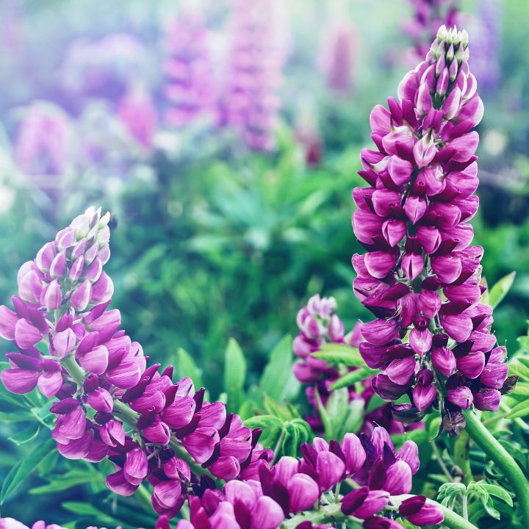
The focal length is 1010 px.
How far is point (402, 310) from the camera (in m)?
0.483
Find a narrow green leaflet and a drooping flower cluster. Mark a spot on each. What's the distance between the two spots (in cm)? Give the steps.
Narrow green leaflet: at (234, 375), depth ≈ 63.0 cm
Drooping flower cluster: at (426, 244), depth ≈ 47.7 cm
Difference in the image plane ≈ 12.4 cm
Depth difference = 63.0 - 47.7 = 15.3 cm
Total distance = √(difference in the image plane² + depth difference²) = √(12.4² + 15.3²) = 19.7 cm
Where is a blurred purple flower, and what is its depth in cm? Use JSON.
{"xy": [188, 70], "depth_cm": 136.4}
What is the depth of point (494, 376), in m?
0.494
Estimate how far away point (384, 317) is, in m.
0.493
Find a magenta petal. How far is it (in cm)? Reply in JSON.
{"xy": [302, 492], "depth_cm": 45.1}
